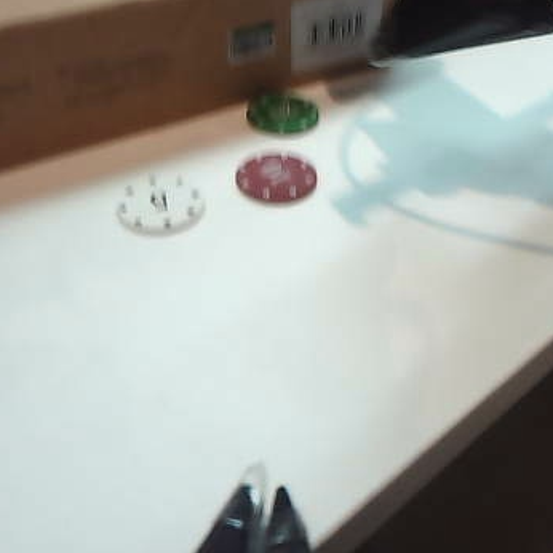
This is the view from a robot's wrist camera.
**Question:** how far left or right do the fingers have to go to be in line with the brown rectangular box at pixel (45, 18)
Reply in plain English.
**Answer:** Roughly 11.4 cm left for the brown rectangular box at pixel (45, 18).

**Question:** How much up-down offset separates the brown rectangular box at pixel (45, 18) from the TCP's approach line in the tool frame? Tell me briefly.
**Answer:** Just 0.7 cm up.

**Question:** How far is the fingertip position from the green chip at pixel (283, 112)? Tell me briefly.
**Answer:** roughly 30.5 cm

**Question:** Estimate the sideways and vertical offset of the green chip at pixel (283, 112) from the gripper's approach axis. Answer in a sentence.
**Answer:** It's 1.8 cm left and 5.4 cm down in the gripper's frame.

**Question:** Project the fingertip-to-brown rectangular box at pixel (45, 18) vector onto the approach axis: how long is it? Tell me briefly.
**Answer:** Still 24.7 cm.

